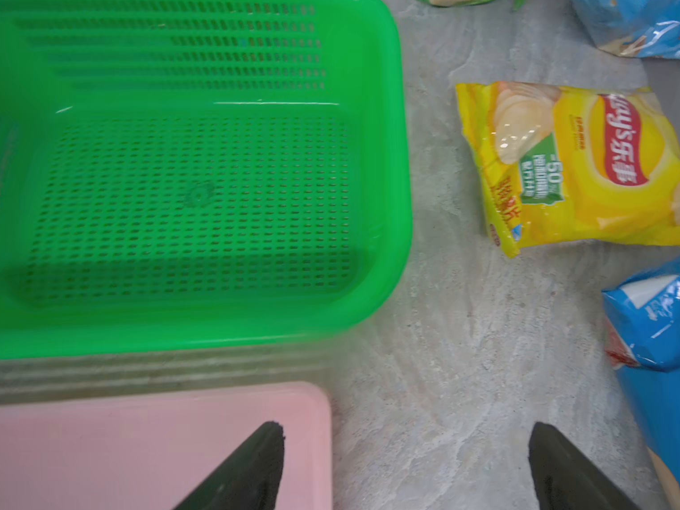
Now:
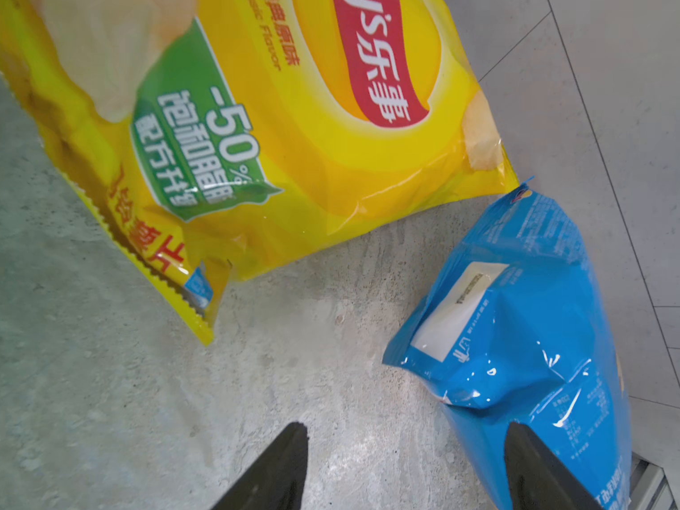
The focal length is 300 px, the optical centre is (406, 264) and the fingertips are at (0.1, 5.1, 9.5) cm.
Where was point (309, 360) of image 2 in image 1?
[531, 308]
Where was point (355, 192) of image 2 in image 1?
[594, 213]
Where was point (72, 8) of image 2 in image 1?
[508, 126]
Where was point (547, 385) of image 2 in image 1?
out of view
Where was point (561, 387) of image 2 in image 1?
out of view
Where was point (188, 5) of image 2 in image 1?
[551, 125]
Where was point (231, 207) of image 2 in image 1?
[541, 201]
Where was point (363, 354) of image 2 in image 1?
[564, 322]
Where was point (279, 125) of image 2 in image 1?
[570, 173]
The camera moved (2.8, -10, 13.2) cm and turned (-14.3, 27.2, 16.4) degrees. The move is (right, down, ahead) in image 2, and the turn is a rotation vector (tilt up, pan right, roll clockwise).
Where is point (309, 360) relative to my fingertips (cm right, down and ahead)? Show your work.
Match in image 1: (531, 308)
Lens distortion: small
Without the rotation = (531, 308) rotated by (14.3, -27.2, -16.4) degrees = (380, 217)
Shift in y = 217 - 360 = -143 px
Pixels from centre = 217 - 264 = -47 px
Depth = (focal length · move down - pixels from centre · move ahead) / shift = (300 · (-10) - (-47) · 13.2) / (-143) = (-3000 - (-620.4)) / (-143) = -2379.6 / (-143) = 16.6 cm
Right of the camera ≈ -5.3 cm
Down from the camera ≈ 4.9 cm
Offset = (right, down, depth) - fingertips = (-5.3, 4.9, 16.6) - (0.1, 5.1, 9.5) = (-5.4, -0.2, 7.1) cm
Would the fingertips close on that exact spot? no
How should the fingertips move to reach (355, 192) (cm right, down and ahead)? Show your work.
Match in image 1: (594, 213)
Lens distortion: small
Without the rotation = (594, 213) rotated by (14.3, -27.2, -16.4) degrees = (411, 115)
Shift in y = 115 - 192 = -77 px
Pixels from centre = 115 - 264 = -149 px
Depth = (focal length · move down - pixels from centre · move ahead) / shift = (300 · (-10) - (-149) · 13.2) / (-77) = (-3000 - (-1966.8)) / (-77) = -1033.2 / (-77) = 13.4 cm
Right of the camera ≈ -2.3 cm
Down from the camera ≈ -3.0 cm
Offset = (right, down, depth) - fingertips = (-2.3, -3.0, 13.4) - (0.1, 5.1, 9.5) = (-2.4, -8.1, 3.9) cm
Would the fingertips close on that exact spot? no
